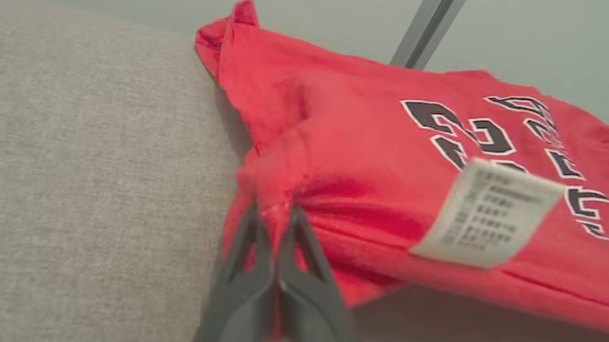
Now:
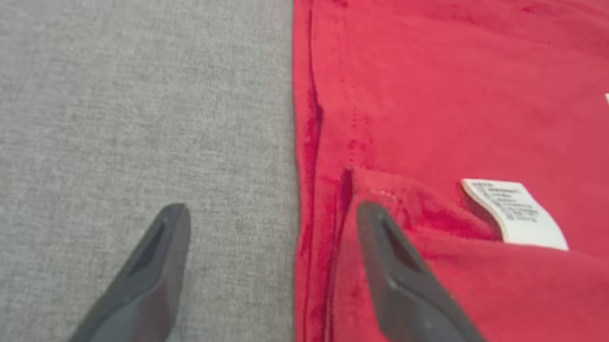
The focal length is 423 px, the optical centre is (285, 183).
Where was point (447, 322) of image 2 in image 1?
on the gripper
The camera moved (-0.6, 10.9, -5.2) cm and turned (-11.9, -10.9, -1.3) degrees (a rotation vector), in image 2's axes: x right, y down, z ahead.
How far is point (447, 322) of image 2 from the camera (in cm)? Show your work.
Same point in image 1: it moves with the camera, so can't triangulate
Depth ≈ 7.2 cm
